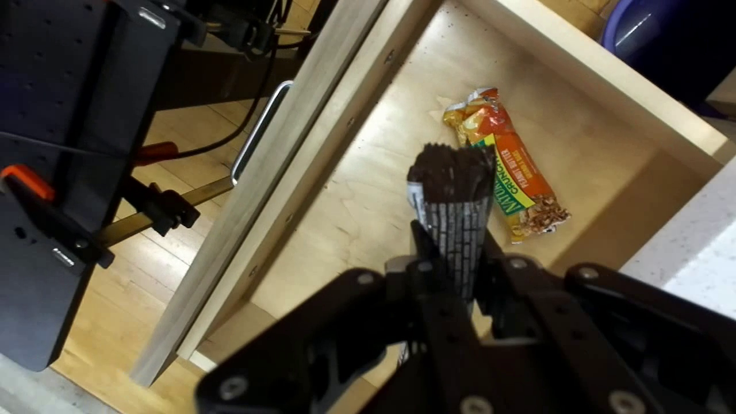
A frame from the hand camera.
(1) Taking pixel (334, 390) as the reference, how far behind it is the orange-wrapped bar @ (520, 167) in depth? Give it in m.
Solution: About 0.219 m.
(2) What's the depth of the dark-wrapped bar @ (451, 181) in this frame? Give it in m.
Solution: About 0.141 m.
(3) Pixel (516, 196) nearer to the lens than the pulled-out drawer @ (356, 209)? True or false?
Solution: True.
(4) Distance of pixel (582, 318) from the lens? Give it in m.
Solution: About 0.092 m.
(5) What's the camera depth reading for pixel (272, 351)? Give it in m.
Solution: About 0.092 m.
